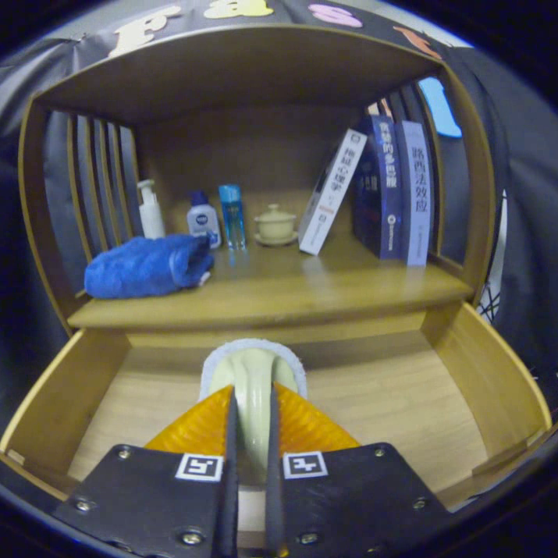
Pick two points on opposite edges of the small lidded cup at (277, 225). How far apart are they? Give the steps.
Real size ≈ 7.0 cm
Edge pixels: (256, 225), (294, 225)
Size in pixels = 294 − 256 = 38 px
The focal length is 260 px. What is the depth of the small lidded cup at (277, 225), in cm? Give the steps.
Depth = focal length × real size / size in pixels = 260 × 7.0 / 38 = 47.9 cm
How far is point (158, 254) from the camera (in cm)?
29.9
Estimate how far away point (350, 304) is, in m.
0.26
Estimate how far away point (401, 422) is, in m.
0.22
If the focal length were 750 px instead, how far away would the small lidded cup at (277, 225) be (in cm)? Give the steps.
Depth = focal length × real size / size in pixels = 750 × 7.0 / 38 = 138.2 cm
